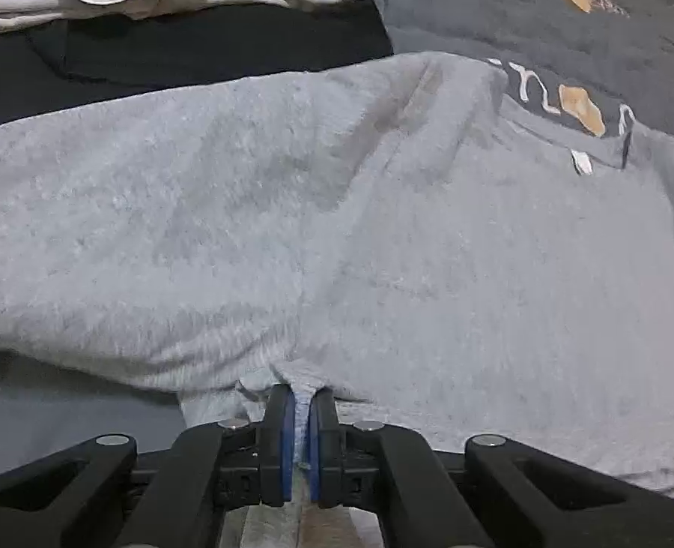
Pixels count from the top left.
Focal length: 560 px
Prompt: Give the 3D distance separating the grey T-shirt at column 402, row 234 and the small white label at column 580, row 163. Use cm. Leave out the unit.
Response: 20.6

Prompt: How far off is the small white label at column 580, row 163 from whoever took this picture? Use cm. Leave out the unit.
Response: 39.8

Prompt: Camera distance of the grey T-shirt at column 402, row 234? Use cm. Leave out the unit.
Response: 27.9

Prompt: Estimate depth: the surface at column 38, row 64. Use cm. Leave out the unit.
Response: 26.5

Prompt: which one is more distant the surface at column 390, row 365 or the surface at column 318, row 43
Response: surface at column 318, row 43

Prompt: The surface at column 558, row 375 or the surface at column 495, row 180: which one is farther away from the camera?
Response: surface at column 495, row 180

